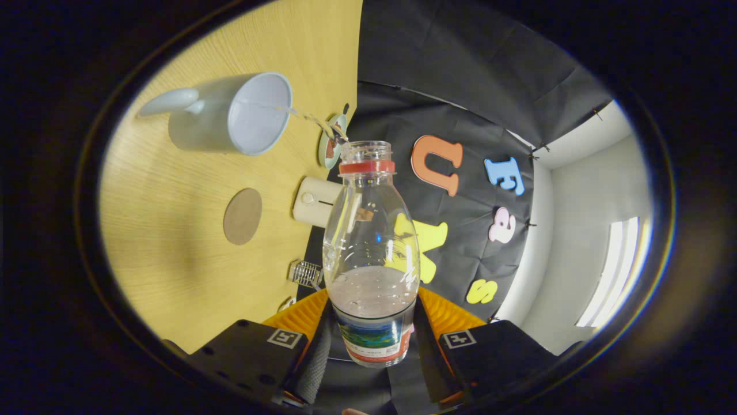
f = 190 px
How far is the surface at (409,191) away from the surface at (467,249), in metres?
0.504

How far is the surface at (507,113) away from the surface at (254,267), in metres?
1.558

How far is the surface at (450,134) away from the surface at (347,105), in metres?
0.626

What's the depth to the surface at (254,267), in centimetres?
35.3

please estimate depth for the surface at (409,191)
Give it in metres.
0.874

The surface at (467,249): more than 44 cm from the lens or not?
yes

